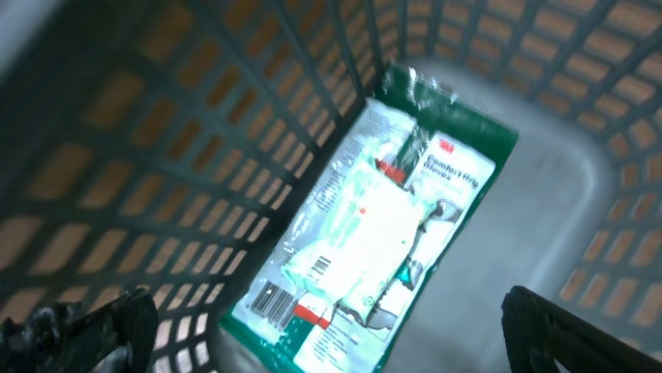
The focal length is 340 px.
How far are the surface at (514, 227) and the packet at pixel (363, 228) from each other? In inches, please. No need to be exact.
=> It comes to 5 inches.
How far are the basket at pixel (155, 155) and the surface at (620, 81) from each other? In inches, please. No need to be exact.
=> It comes to 12 inches.
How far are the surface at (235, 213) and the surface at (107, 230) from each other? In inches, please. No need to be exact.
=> It comes to 4 inches.
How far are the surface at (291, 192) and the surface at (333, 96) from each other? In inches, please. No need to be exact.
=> It comes to 4 inches.
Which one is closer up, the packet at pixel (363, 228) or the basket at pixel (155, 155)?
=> The nearer one is the basket.
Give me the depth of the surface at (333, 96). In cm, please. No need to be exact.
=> That's 29 centimetres.
